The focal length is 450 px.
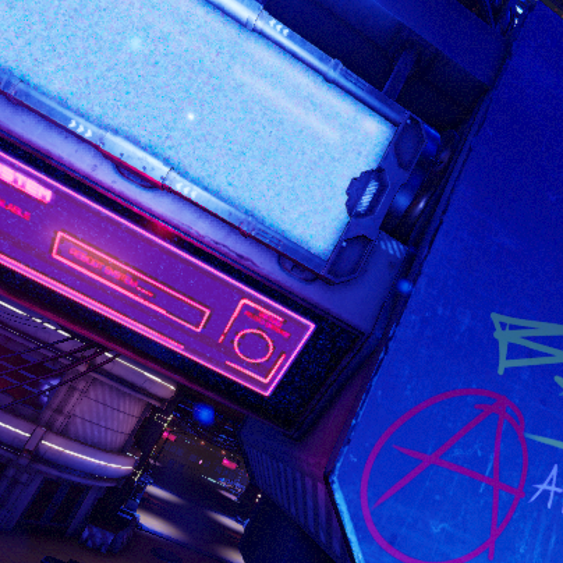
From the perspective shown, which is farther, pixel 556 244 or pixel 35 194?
pixel 556 244

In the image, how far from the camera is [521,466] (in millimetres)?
3575

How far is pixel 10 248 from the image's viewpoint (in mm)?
4238

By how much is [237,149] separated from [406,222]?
6.40 feet

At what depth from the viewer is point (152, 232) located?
3.95 m

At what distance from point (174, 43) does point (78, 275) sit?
2078 millimetres

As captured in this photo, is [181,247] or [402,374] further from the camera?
[181,247]

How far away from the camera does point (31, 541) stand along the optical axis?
786 inches

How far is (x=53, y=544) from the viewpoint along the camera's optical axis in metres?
20.6

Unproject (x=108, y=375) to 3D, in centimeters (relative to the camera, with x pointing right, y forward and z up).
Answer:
(-840, 2222, -474)

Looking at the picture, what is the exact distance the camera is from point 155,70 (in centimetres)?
372

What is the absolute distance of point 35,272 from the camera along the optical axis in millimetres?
4300

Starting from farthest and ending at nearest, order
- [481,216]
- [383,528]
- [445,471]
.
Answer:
1. [481,216]
2. [445,471]
3. [383,528]

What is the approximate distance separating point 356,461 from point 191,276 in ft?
6.95

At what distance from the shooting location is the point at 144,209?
3.82m

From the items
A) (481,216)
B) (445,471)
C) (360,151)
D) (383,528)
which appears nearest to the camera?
(383,528)

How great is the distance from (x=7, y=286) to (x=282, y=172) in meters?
2.76

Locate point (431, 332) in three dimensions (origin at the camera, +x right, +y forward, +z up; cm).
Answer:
(130, 373, -45)

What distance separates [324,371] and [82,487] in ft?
76.7

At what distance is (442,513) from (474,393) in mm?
1044

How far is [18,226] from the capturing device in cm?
413

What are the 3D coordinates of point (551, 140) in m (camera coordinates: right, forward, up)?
(2.80, 4.61, 1.43)

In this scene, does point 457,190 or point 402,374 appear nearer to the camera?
point 402,374
